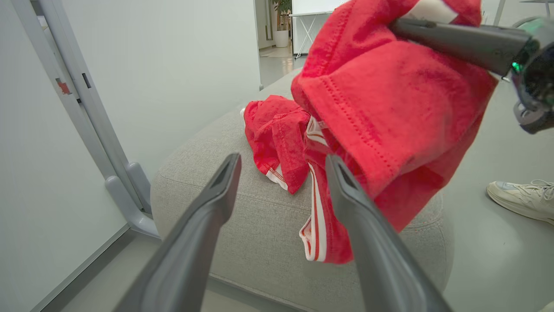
need distance the grey metal post at pixel 117,182 to point 294,204
a: 527 mm
b: 357 mm

a: 527 mm

Estimate depth: point 93,168.
a: 945 mm
b: 519 mm
c: 1722 mm

b: 519 mm

Which is farther out, point 294,204 or the grey metal post at pixel 117,182?
a: point 294,204
b: the grey metal post at pixel 117,182

b: the grey metal post at pixel 117,182

Find the distance between point 408,38 and the camera.
a: 28 mm
b: 142 mm
c: 48 mm
d: 83 mm

b: 142 mm

